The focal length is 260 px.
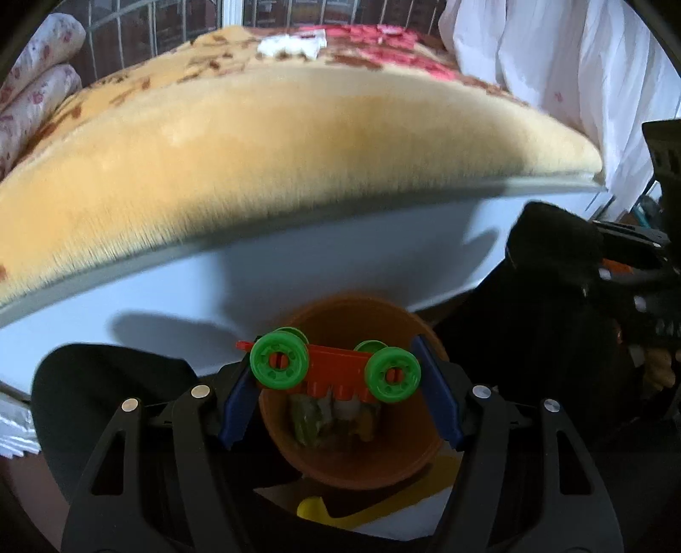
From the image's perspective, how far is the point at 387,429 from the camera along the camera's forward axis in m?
0.405

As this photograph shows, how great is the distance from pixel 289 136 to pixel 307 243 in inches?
5.13

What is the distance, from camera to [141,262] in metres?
0.121

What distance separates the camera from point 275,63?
26.5 centimetres

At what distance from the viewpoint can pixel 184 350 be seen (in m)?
0.318

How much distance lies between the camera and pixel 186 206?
0.360 feet

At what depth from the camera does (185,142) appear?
0.105m

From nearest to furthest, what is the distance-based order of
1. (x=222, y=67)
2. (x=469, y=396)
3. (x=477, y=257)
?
(x=469, y=396), (x=222, y=67), (x=477, y=257)

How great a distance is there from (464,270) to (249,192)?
461mm

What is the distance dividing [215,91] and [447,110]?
169 millimetres

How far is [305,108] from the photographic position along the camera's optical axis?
125mm

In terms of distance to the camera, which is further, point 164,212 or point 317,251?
point 317,251

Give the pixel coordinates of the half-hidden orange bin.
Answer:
(356, 452)

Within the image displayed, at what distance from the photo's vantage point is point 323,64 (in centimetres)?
28.2

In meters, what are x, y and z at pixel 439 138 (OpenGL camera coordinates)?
(0.066, 0.094, -0.151)

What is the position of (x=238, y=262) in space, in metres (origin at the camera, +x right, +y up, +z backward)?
(-0.095, 0.013, -0.227)

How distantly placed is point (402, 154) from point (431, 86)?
11.8cm
